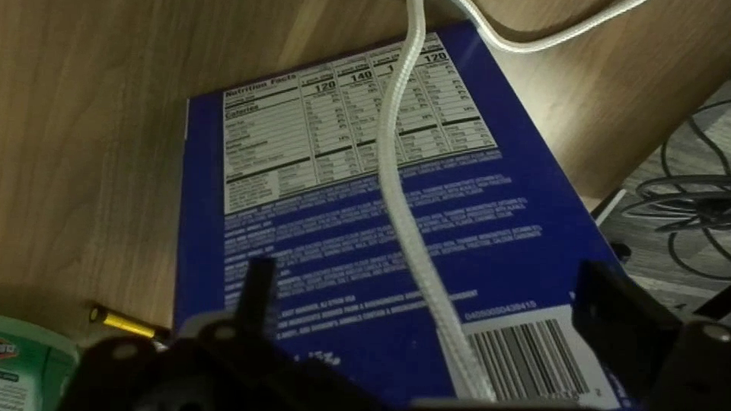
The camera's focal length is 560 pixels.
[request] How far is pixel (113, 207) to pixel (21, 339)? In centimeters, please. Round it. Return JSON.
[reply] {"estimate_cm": 15}
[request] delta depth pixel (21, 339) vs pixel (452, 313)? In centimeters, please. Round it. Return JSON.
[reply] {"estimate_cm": 21}
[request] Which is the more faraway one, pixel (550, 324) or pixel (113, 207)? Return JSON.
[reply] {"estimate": "pixel (113, 207)"}
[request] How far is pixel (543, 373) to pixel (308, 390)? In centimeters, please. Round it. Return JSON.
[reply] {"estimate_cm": 10}
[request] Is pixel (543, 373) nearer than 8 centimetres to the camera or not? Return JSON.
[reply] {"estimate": false}
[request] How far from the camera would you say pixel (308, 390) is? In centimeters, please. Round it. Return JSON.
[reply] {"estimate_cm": 9}
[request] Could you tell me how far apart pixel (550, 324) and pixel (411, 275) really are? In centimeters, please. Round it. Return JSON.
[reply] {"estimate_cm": 5}
